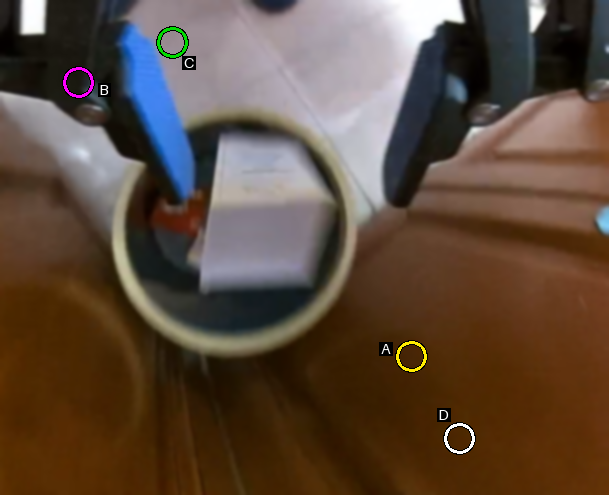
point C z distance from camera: 53.3 cm
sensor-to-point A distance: 31.9 cm
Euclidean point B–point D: 25.5 cm
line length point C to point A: 52.2 cm
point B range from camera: 6.4 cm
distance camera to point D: 22.2 cm
